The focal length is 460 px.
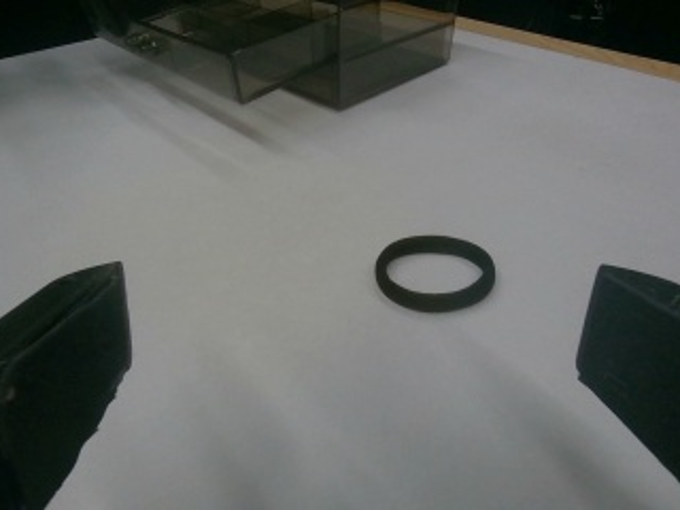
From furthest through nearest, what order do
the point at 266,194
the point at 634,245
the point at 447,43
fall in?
the point at 447,43
the point at 266,194
the point at 634,245

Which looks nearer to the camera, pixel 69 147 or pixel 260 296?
pixel 260 296

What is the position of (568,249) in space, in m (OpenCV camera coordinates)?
(0.105, -0.002, 0.222)

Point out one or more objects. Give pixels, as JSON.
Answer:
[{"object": "black ring", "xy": [434, 275]}]

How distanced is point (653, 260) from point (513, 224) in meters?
0.060

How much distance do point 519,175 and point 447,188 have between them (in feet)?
0.145

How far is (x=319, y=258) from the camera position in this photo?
0.719 feet

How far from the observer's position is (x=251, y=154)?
295 millimetres

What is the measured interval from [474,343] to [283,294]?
81 millimetres

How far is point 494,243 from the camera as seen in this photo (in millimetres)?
226

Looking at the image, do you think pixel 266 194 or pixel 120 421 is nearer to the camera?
pixel 120 421

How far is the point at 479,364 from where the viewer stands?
175 millimetres

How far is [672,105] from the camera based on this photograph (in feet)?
1.090

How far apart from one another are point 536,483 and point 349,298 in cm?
9.4

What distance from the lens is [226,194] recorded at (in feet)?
0.857

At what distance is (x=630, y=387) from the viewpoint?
8.5cm

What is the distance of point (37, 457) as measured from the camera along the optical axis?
0.059m

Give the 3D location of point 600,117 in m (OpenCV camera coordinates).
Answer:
(0.173, -0.092, 0.321)
